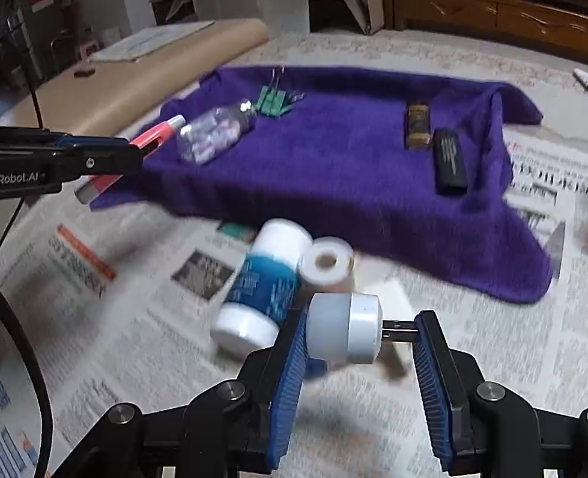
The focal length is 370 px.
**Now find how far the tape roll @ <327, 263> is from the small white USB plug light @ <345, 329>. Use m.**
0.091 metres

**Distance of the small white USB plug light @ <345, 329> from the lens? Use m.**
0.111 metres

**Estimate the extra distance from the camera to the spot at <485, 95> compared with the white-and-blue bottle @ <258, 293>. Use m.**
0.103 metres

**Can you tell if the tape roll @ <327, 263> is closer to the camera than the spot at <54, 123>? Return a boolean.**
True

**Range to the spot at <438, 58>? Use m.**
0.455 metres

**How much is the distance from the spot at <477, 288> to the white-and-blue bottle @ <258, 293>? Use m.**
0.124 metres

**Give me the range from the camera to the spot at <134, 12>. Use m.**
2.917 metres

**distance camera the spot at <249, 113>
Use m.**
0.347 metres

